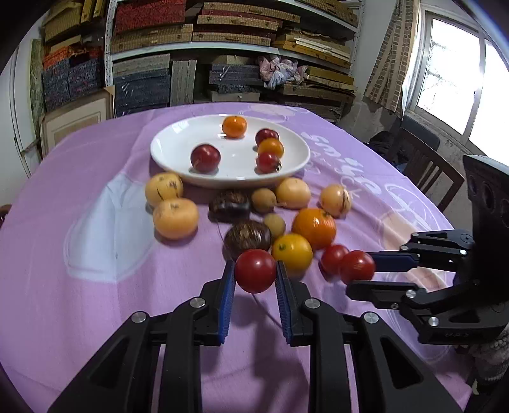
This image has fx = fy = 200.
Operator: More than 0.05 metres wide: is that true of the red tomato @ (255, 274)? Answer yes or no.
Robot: No
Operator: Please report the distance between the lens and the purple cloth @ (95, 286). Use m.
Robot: 0.123
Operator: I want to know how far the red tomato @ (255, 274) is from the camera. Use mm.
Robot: 107
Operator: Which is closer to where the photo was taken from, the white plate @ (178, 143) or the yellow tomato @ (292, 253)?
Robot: yellow tomato
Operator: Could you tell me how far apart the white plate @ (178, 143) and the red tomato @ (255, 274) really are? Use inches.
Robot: 11.6
